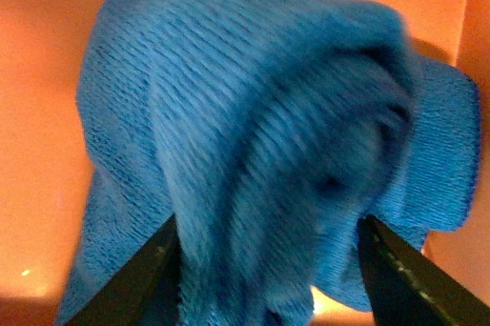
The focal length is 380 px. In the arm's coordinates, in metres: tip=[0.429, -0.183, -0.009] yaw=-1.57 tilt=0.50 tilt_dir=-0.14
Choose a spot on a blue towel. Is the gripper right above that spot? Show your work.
Blue towel: at (259, 106)
Going straight down, the gripper lands at: (263, 225)
Offset right in the image ~ -0.006 m
Offset up in the image ~ 0.030 m
Image right, in the arm's axes = (cos(yaw), sin(yaw)) = (cos(-1.57), sin(-1.57)) = (0.001, -1.000)
Image up, in the arm's axes = (-sin(yaw), cos(yaw)) = (1.000, 0.001)
Move = offset right * image right + offset up * image up = -0.006 * (0.001, -1.000) + 0.030 * (1.000, 0.001) = (0.030, 0.006) m
Goal = tip + move = (0.429, -0.183) + (0.030, 0.006) = (0.459, -0.177) m
Length of the move = sqrt(0.030**2 + 0.006**2) = 0.031 m
Lined up (within 0.02 m)? 0.031 >= 0.02, so no
